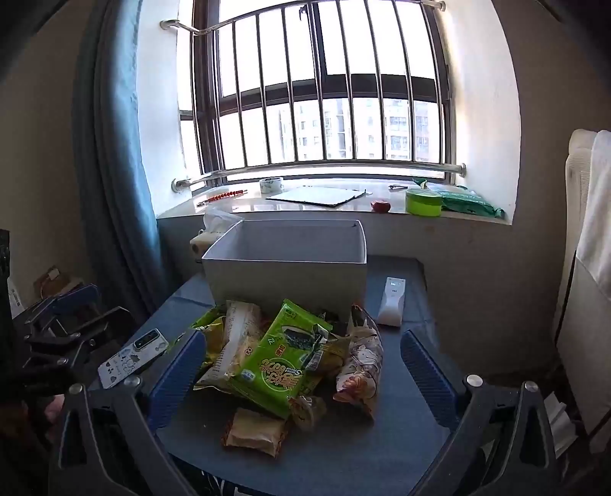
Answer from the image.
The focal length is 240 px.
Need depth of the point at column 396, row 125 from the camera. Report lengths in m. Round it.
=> It's 0.80 m away.
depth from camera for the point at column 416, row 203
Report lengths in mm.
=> The depth is 523 mm.
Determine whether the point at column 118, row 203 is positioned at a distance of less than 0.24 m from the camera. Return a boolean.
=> false
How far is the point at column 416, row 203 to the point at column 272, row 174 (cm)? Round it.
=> I get 81 cm.
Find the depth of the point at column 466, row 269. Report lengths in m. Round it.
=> The depth is 0.56 m.
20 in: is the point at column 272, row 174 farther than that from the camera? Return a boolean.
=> true
